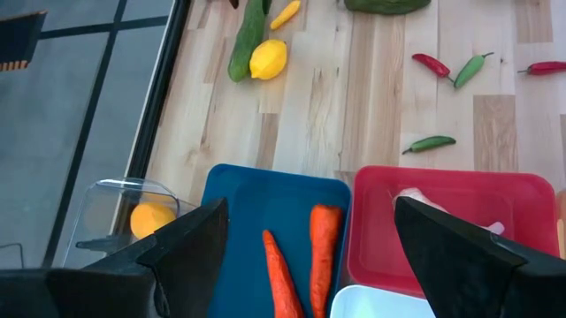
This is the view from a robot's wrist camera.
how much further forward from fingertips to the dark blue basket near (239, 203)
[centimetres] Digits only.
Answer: 28.1
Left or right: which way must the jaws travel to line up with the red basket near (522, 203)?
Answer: right
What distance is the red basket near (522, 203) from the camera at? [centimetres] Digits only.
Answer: 31.0
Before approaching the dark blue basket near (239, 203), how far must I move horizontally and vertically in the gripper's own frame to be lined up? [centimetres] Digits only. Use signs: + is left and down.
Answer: 8.0, 14.7
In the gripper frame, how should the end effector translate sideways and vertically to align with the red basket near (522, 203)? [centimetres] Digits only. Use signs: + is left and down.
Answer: -24.7, 9.3
